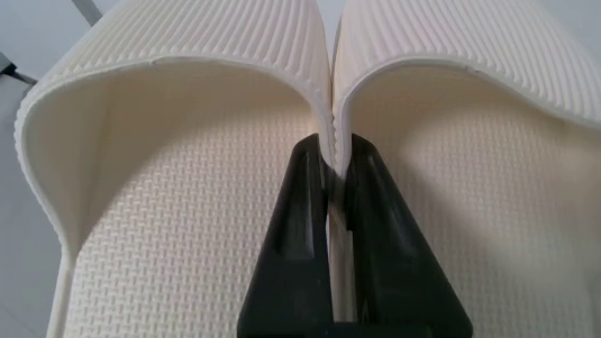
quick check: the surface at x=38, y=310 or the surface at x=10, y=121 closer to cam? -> surface at x=38, y=310
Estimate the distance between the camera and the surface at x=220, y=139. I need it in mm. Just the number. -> 220
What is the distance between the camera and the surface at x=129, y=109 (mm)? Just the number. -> 207
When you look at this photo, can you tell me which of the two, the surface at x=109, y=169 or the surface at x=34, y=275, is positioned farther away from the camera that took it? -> surface at x=34, y=275
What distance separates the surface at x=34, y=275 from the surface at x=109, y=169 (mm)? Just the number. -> 1330
